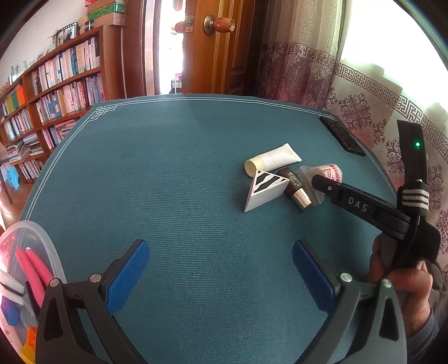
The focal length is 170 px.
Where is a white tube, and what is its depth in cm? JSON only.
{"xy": [283, 156], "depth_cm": 23.3}
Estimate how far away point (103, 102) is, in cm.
37.0
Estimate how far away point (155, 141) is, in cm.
25.6
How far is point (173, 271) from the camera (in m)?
0.138
